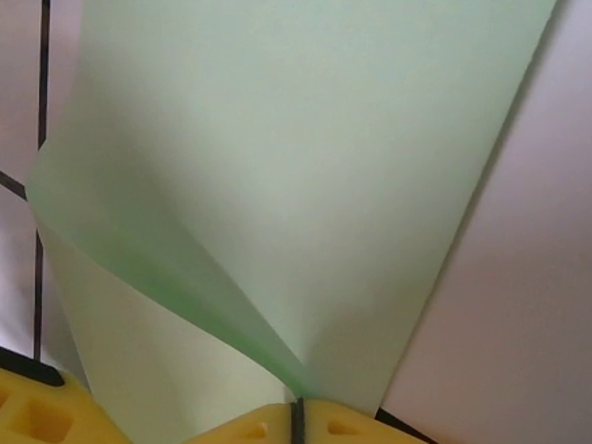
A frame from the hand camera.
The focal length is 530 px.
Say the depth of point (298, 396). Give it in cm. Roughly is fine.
10
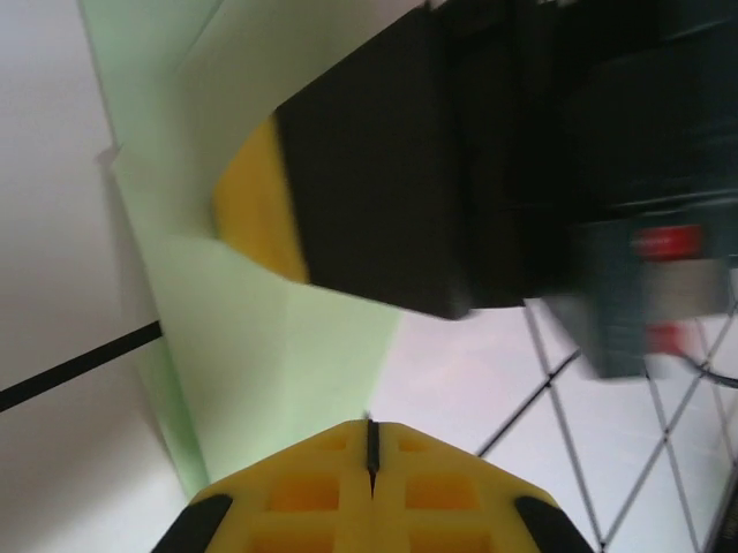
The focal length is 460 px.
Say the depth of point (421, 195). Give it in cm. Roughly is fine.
8
